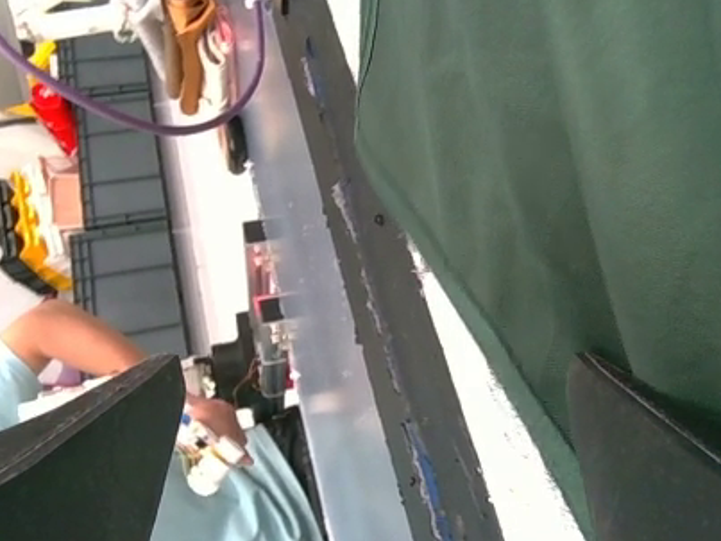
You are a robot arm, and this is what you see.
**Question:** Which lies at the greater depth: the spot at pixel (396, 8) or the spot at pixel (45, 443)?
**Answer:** spot at pixel (396, 8)

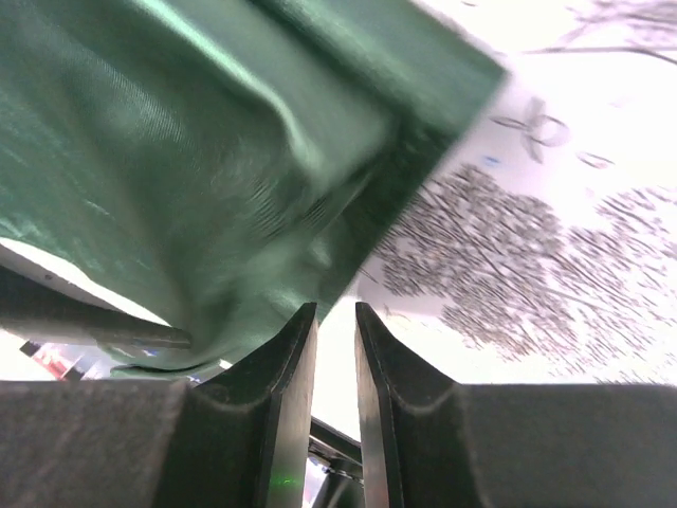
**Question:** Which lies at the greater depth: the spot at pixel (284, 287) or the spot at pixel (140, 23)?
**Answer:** spot at pixel (284, 287)

